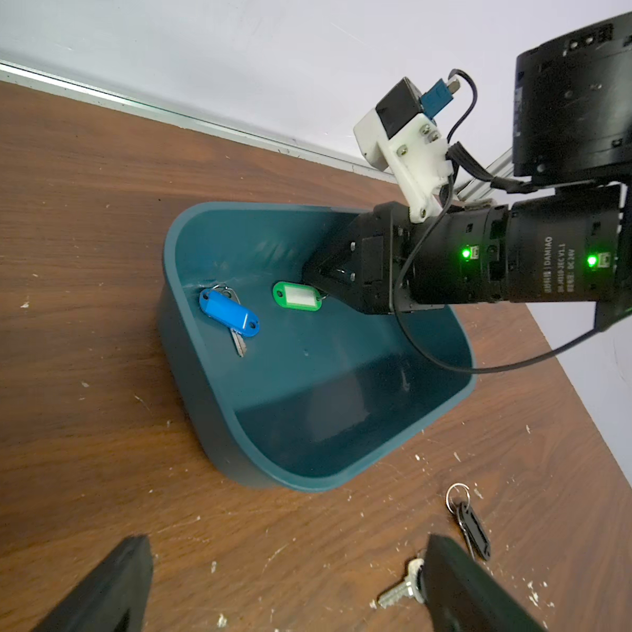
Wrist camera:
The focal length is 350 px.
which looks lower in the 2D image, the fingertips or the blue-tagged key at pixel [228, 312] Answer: the fingertips
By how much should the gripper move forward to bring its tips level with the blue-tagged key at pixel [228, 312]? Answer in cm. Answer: 17.8 cm
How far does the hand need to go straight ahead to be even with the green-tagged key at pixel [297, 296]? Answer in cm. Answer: 22.8 cm
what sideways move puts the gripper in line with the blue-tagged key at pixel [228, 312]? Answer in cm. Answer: left 3.8 cm
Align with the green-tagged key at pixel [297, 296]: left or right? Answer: right
